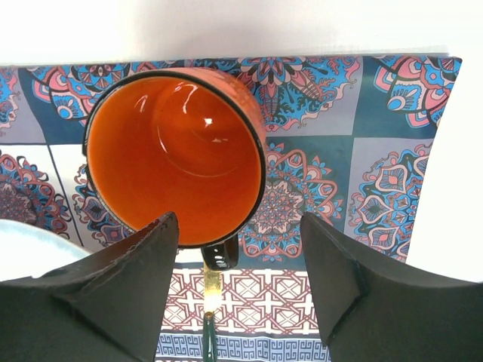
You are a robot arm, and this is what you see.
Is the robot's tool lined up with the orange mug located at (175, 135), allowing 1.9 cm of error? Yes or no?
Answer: no
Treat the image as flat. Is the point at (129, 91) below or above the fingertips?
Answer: In the image, the point at (129, 91) is above the fingertips.
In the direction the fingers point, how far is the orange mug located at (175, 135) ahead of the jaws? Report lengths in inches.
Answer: Still 2.9 in.
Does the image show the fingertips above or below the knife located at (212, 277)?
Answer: In the image, the fingertips are above the knife located at (212, 277).
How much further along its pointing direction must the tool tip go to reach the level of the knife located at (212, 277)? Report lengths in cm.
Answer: 2.3 cm or so.
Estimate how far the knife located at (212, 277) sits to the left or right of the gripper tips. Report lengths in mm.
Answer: Roughly 26 mm to the left.
